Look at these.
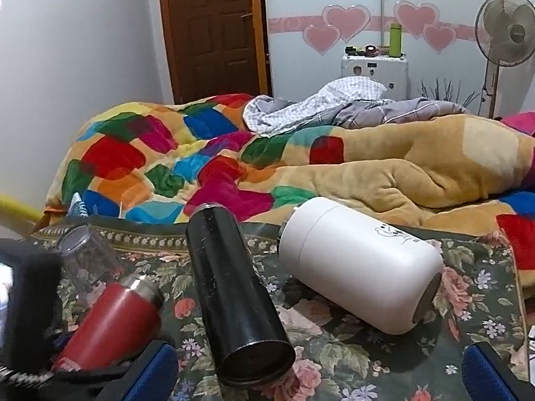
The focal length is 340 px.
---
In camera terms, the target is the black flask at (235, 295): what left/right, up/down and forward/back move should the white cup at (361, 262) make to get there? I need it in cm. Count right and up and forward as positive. (-9.6, -2.5, -0.2)
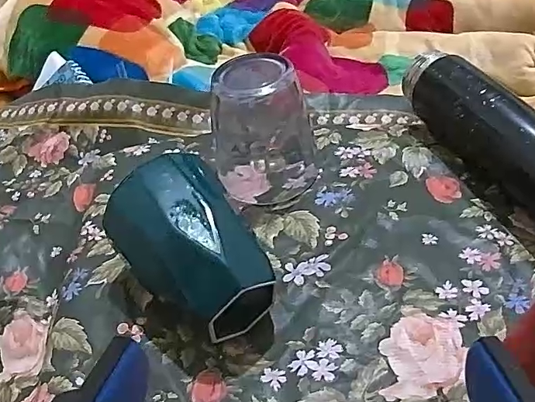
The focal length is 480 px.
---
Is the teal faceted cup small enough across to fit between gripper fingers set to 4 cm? No
